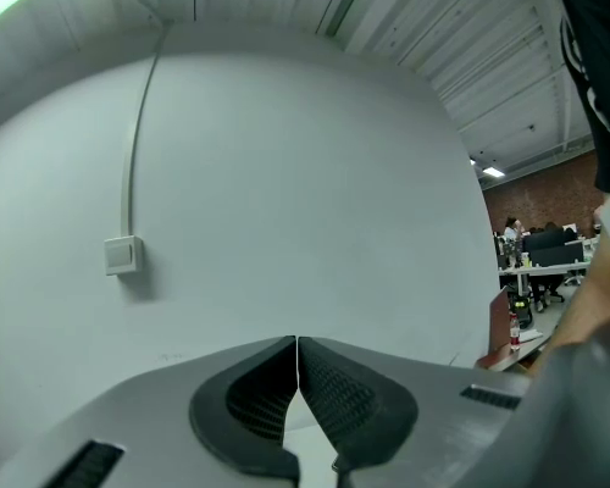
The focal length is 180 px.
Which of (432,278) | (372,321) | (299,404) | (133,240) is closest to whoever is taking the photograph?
(133,240)

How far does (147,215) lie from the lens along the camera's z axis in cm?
39.9

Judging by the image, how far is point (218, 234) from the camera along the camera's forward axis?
46.0 cm

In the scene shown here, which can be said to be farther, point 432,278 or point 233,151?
point 432,278

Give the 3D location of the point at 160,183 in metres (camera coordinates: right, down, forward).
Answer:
(-0.400, -0.171, 0.421)

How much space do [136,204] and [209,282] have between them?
0.303m

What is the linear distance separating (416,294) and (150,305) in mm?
891

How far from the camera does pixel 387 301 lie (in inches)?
23.92

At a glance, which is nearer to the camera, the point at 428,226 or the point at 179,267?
the point at 179,267

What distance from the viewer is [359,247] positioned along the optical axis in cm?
60.2

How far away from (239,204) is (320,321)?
0.407 meters

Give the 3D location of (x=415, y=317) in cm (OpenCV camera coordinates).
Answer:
(44.0, 29.1, 64.7)

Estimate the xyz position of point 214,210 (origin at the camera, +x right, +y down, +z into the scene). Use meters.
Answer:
(-0.245, -0.092, 0.464)

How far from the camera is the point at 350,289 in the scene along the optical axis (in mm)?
565

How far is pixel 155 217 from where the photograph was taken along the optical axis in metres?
0.407

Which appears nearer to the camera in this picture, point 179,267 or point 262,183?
point 179,267

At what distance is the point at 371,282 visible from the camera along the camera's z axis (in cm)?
59.7

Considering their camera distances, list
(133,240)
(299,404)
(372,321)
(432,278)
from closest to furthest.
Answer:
(133,240)
(299,404)
(372,321)
(432,278)

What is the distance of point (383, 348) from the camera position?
57.2 cm

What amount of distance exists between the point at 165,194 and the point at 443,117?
188.1 centimetres

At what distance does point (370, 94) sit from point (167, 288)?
1214 millimetres

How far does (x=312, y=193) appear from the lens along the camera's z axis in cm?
57.5

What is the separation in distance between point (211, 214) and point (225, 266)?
0.482ft
